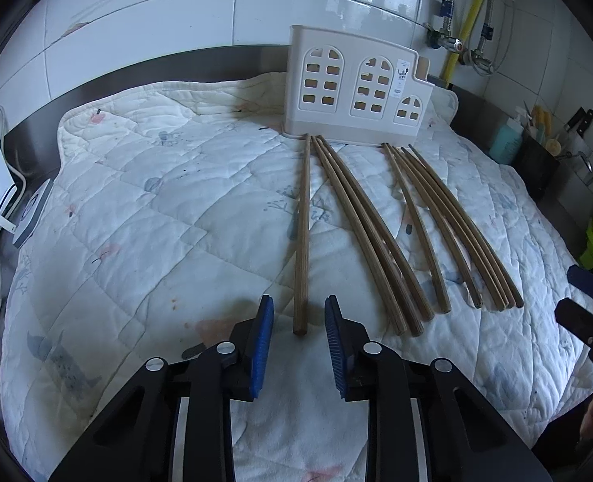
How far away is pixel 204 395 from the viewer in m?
0.053

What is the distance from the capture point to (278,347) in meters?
0.114

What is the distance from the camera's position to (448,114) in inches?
16.30

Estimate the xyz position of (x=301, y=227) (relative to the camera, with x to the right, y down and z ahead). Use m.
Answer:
(0.003, -0.010, 0.168)

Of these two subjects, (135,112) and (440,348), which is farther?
(135,112)

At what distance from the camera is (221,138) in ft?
0.856

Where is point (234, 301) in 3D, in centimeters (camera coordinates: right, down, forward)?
(-3.5, 3.4, 12.9)

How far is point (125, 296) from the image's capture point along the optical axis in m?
0.120

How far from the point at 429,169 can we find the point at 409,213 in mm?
95

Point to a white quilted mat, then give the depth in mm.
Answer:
(162,208), 173 mm

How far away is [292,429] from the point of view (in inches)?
3.40

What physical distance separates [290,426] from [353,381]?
52 millimetres

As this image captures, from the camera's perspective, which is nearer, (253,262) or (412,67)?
(253,262)

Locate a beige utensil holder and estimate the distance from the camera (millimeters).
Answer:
(354, 89), 231 millimeters

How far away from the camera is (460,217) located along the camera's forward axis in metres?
0.195

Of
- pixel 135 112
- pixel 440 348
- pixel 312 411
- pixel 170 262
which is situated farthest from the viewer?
pixel 135 112

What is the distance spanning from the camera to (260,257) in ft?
0.495

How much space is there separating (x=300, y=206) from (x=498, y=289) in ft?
0.605

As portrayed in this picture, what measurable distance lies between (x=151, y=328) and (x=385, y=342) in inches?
5.28
